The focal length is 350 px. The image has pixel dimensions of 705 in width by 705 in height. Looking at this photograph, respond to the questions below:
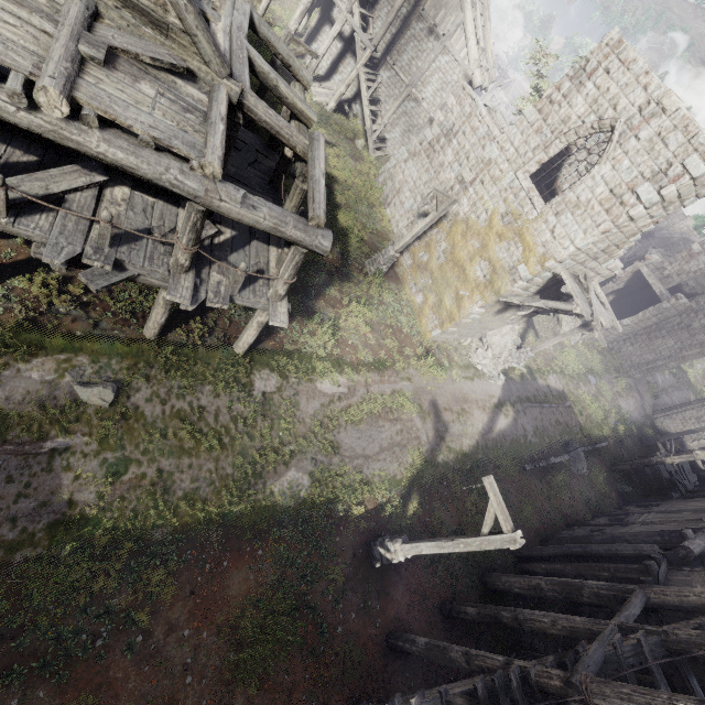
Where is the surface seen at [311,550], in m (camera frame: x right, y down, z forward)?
(-1.15, 5.50, 9.80)

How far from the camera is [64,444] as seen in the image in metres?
7.54

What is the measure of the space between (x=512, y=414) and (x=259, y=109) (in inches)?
686

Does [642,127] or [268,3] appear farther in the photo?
[268,3]

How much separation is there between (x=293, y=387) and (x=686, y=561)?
523 inches

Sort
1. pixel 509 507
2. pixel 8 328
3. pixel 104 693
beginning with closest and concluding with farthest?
pixel 104 693, pixel 8 328, pixel 509 507

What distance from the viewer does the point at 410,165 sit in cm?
1988

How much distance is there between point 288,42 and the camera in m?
13.5

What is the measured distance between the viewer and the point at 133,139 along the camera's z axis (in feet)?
19.6

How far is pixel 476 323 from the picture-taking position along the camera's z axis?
679 inches

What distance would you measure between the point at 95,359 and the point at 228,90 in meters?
6.83

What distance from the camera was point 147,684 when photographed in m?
6.79

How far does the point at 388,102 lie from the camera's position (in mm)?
23906

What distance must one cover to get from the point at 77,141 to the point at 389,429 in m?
11.5

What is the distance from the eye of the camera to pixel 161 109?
244 inches

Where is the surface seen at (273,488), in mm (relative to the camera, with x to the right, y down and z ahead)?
(-2179, 3763, 9750)

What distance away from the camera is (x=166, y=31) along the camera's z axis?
6.40m

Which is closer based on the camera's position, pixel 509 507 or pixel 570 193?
pixel 570 193

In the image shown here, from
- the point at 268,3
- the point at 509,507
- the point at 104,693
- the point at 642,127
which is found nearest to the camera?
the point at 104,693

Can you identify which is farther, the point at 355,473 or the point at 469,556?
the point at 469,556

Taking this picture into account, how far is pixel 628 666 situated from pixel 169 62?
1455 centimetres

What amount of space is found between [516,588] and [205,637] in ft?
32.0

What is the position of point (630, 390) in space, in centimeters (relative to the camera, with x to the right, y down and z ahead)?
(2323, 317, 2944)
